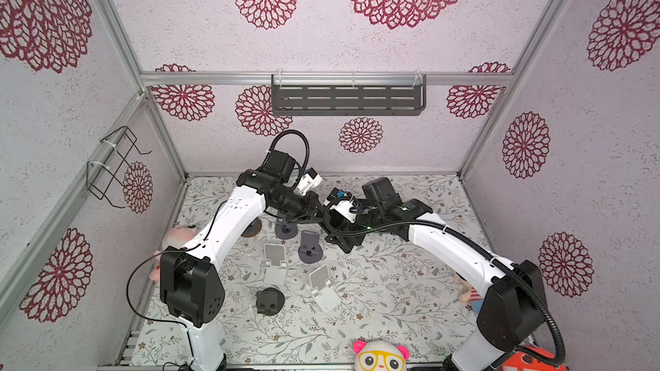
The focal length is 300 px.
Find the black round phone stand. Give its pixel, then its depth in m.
(270, 302), 0.846 m
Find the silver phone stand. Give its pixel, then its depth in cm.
(275, 255), 91.4 cm
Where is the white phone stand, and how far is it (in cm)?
(323, 290), 89.9 cm
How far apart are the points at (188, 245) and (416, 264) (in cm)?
74.5
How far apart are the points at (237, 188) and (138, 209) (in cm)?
57.1
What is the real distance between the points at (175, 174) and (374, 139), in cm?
83.1
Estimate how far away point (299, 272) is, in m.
0.958
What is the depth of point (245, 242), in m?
1.030
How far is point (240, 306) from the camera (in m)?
0.887
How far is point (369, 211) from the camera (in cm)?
72.0
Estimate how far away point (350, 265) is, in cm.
97.7
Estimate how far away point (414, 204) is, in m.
0.626
